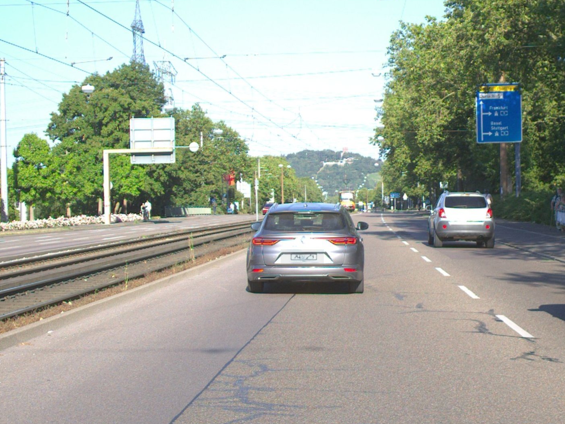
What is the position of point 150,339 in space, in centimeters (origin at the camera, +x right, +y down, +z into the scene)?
(-144, 138, 1509)

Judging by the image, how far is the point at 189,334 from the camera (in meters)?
15.5

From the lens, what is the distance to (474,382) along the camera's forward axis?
1161 centimetres

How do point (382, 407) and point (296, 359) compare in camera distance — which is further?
point (296, 359)

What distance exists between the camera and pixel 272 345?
14.4 metres

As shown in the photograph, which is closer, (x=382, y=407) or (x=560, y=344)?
(x=382, y=407)

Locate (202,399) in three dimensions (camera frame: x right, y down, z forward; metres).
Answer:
(-0.61, 1.41, 10.51)

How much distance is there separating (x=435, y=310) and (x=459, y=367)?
21.8ft

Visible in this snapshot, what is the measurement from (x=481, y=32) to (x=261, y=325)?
39.0 m

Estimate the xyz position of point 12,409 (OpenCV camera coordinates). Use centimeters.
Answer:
(-192, 139, 987)

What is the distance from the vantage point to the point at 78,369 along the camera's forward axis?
40.5 ft

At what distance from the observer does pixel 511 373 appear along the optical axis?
12370 millimetres

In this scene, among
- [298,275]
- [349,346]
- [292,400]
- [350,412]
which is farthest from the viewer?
[298,275]

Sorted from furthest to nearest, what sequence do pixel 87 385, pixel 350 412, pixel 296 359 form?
pixel 296 359
pixel 87 385
pixel 350 412

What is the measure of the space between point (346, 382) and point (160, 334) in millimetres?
4444

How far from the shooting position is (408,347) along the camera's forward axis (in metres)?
14.5

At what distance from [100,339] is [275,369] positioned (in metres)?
3.19

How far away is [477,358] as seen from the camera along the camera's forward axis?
1353 centimetres

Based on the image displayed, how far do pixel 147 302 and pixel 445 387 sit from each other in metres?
9.71

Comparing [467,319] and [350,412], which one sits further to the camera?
[467,319]

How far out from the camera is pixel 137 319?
1721 cm

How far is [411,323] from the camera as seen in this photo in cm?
1715

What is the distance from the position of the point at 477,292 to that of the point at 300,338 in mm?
8649
